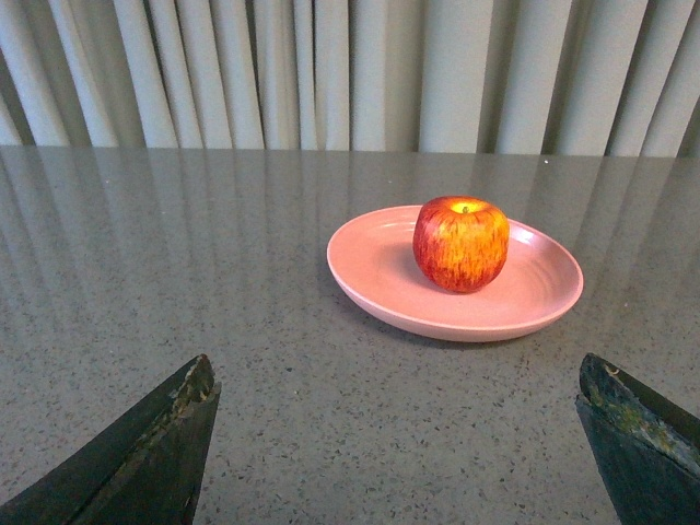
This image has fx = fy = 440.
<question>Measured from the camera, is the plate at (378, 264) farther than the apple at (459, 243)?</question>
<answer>Yes.</answer>
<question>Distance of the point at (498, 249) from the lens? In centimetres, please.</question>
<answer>About 31.1 centimetres.</answer>
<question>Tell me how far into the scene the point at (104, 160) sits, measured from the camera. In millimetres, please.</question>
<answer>About 647 millimetres.</answer>
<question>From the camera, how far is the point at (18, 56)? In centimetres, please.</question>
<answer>About 64.5 centimetres.</answer>
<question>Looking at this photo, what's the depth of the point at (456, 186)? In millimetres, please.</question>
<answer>About 583 millimetres.</answer>
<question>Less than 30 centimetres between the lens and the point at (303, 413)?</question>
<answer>Yes.</answer>
